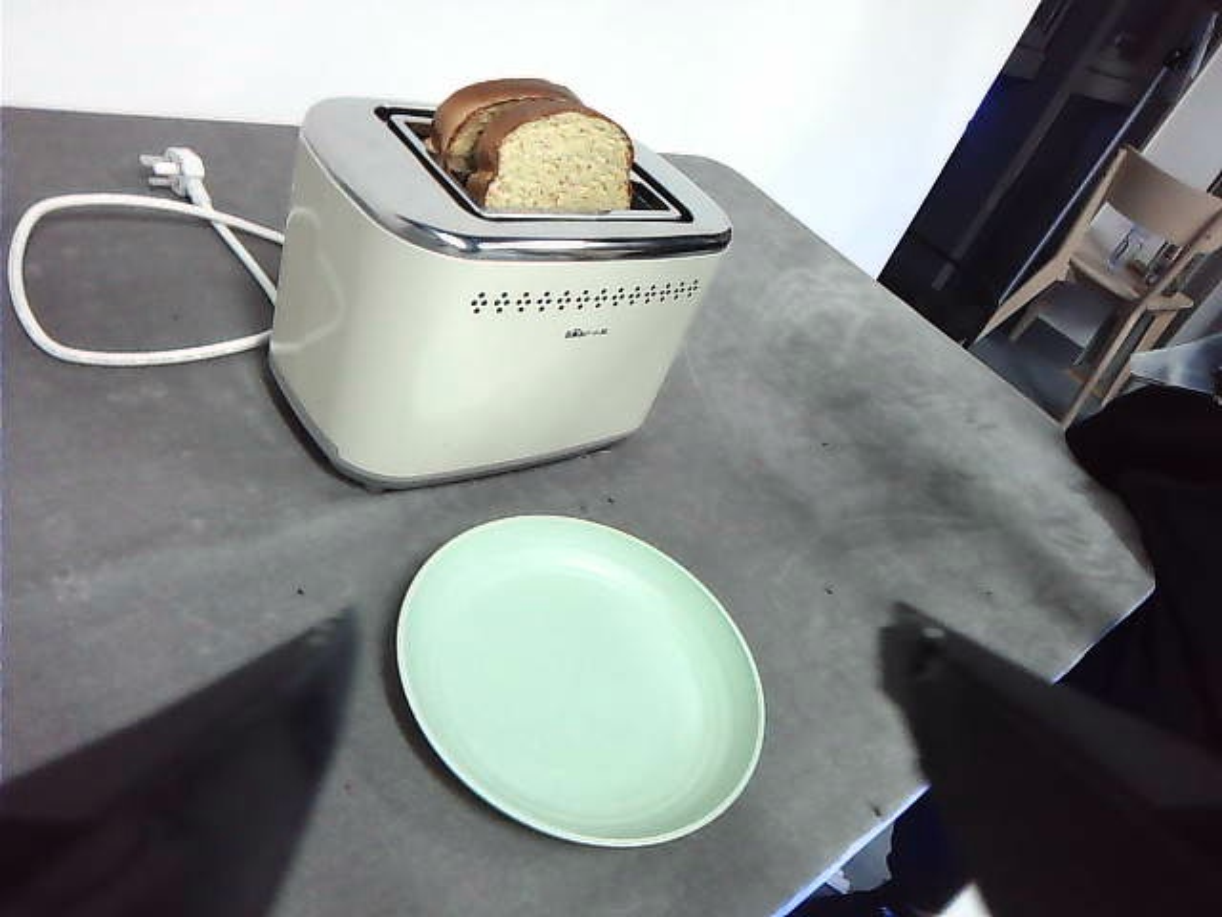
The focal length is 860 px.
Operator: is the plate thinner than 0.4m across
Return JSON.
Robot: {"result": true}
